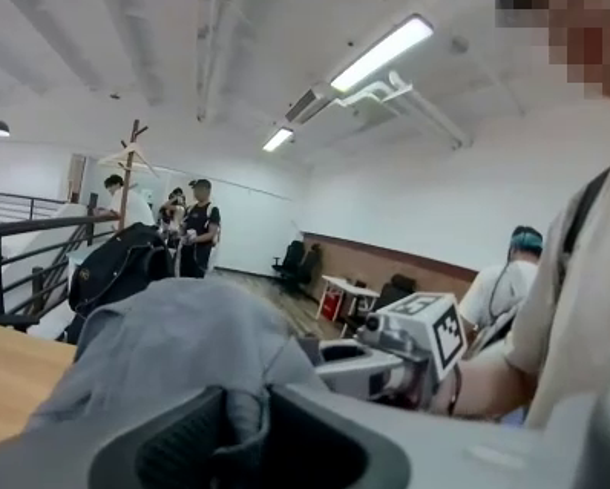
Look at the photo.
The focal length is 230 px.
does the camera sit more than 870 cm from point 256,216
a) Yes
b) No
b
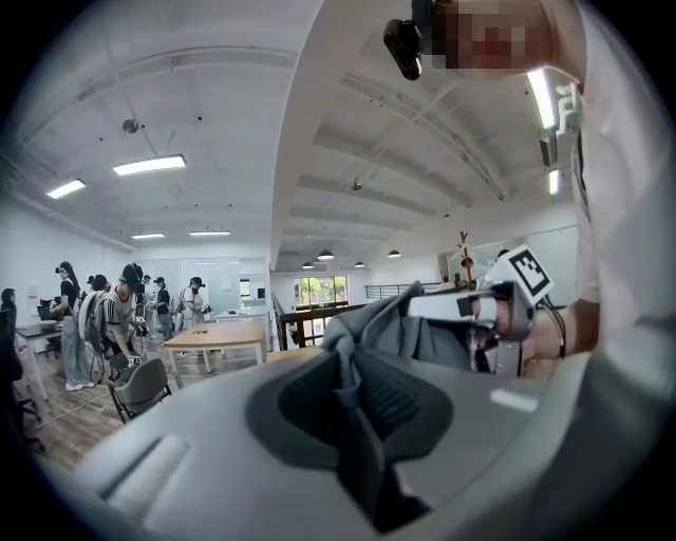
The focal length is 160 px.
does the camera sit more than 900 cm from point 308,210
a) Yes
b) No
b
